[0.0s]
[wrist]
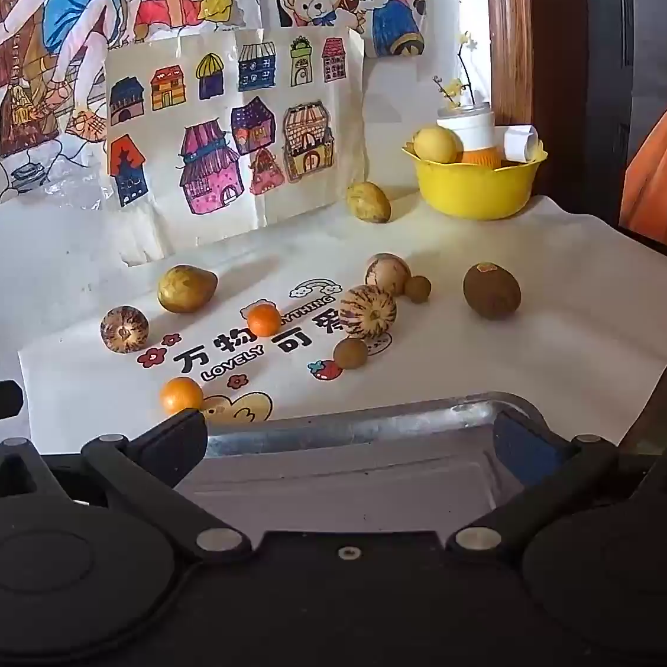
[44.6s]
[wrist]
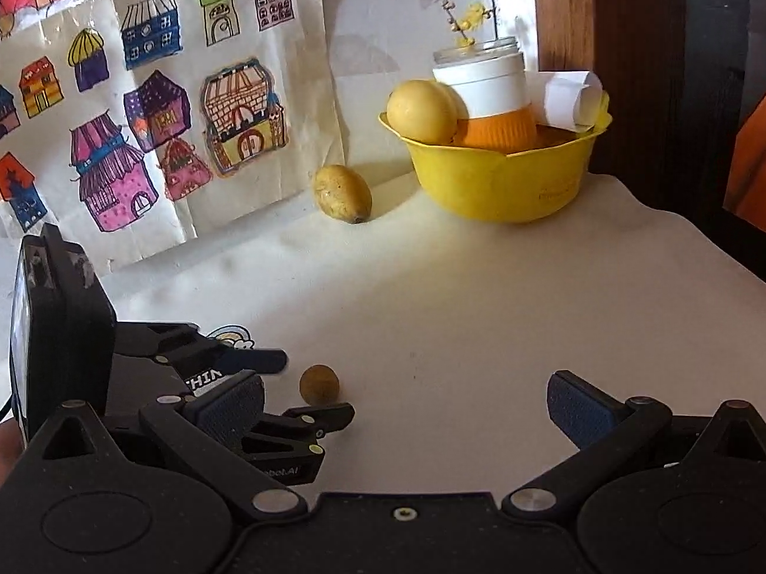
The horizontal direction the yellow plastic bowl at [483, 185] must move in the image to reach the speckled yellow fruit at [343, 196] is left.
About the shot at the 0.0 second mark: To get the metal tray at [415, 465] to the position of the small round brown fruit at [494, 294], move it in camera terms 3.6 in to the right, 4.8 in up and 4.5 in forward.
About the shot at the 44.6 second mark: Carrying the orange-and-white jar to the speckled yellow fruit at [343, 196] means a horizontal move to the left in the frame.
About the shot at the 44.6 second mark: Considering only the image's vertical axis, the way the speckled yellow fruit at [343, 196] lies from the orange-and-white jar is down.
